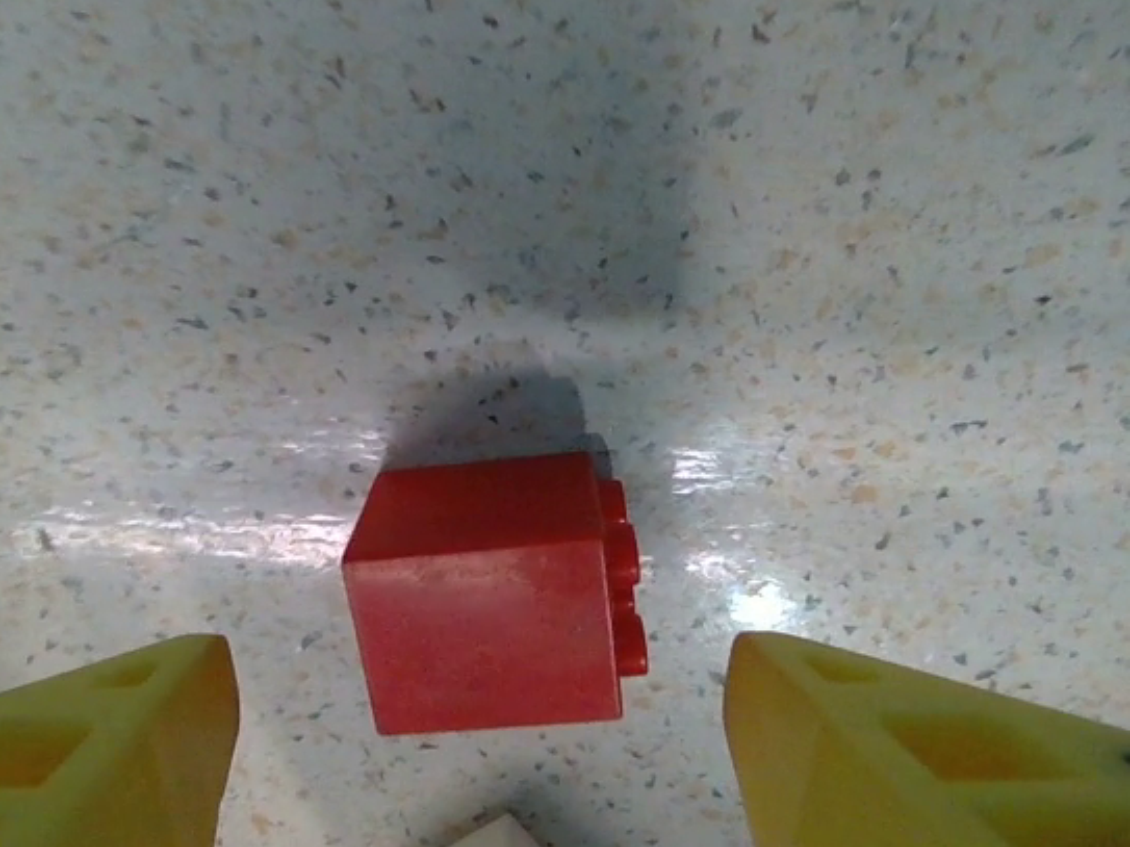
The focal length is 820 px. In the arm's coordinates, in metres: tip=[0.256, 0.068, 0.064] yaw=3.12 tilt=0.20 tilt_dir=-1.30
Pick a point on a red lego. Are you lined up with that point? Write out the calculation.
Red lego: at (490, 571)
Spot straight below the gripper: (488, 568)
Error right in the picture ≈ 0.000 m
Error up in the picture ≈ 0.000 m
Picture right, in the arm's axes = (cos(yaw), sin(yaw)) = (cos(3.12), sin(3.12)) = (-1.000, 0.022)
Picture up, in the arm's axes = (-sin(yaw), cos(yaw)) = (-0.022, -1.000)
Move = error right × picture right + error up × picture up = 0.000 × (-1.000, 0.022) + 0.000 × (-0.022, -1.000) = (0.000, 0.000) m
New position = tip + move = (0.256, 0.068) + (0.000, 0.000) = (0.256, 0.068) m
Distance to move = √(0.000² + 0.000²) = 0.000 m
Lined up (within 0.02 m)? 0.000 < 0.02, so yes
